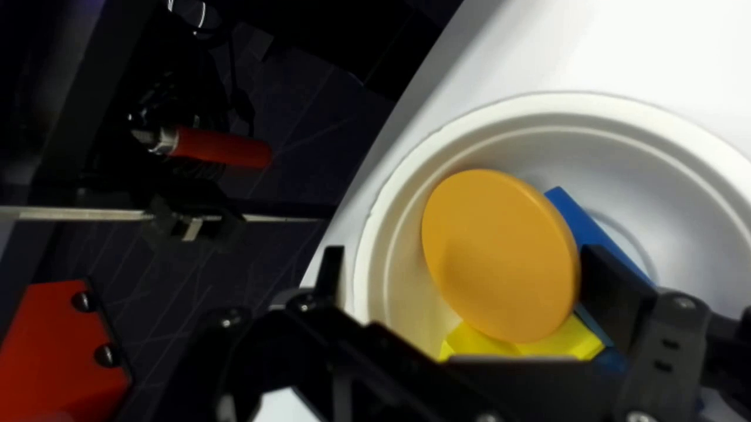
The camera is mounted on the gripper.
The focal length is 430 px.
Q1. Exceeds 6 inches in width: the orange disc? Return JSON.
A1. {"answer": false}

Q2. What distance separates the orange disc from the camera (inches)? Return JSON.
A2. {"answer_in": 6.8}

Q3. Estimate the distance from the camera to the white bowl. (in inches) Return JSON.
A3. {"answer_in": 6.3}

